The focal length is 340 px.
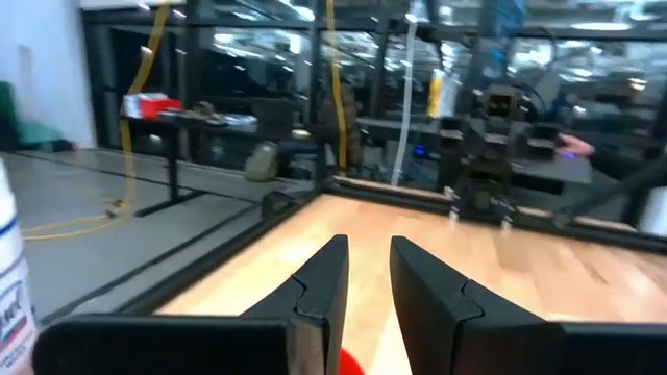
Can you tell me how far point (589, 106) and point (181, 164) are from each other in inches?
181.56

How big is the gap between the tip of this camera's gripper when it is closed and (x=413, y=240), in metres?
0.53

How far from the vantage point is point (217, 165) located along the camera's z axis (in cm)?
430.4

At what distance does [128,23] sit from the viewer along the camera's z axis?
427.5cm

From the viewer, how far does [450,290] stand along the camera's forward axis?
6.9 cm

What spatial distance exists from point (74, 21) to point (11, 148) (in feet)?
5.90

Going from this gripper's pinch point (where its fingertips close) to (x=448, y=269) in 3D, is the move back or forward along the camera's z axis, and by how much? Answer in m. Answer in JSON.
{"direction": "back", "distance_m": 0.029}

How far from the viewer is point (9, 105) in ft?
13.20

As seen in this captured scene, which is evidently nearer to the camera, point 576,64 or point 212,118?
point 212,118

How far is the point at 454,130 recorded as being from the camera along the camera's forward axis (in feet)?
1.95

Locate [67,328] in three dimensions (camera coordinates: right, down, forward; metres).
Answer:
(-0.028, 0.014, 0.035)

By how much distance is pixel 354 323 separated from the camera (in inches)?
14.98

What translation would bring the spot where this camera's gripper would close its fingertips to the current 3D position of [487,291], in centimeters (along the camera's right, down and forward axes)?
(2.1, 0.1, -4.1)

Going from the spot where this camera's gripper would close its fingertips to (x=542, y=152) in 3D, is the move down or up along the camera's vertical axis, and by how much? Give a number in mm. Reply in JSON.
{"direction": "up", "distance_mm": 82}

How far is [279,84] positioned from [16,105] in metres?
3.29

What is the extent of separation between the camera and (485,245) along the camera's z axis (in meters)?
0.62

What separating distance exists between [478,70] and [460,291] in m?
1.22

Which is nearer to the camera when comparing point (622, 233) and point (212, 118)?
point (622, 233)

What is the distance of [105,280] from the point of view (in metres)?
1.88

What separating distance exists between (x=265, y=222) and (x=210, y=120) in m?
2.05

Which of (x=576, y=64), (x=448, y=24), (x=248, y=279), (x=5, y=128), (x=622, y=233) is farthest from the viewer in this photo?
(x=5, y=128)

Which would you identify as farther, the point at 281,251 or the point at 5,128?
the point at 5,128

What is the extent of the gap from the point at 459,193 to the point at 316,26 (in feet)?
10.31

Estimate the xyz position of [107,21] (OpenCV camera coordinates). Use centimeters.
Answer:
(-299.3, -222.0, 436.0)

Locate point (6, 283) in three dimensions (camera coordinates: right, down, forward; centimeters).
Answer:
(-14.6, 4.1, 14.8)

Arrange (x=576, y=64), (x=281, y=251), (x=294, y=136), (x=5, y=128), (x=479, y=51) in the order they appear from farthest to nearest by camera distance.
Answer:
(x=5, y=128), (x=576, y=64), (x=294, y=136), (x=479, y=51), (x=281, y=251)

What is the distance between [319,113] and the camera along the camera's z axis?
347.3 cm
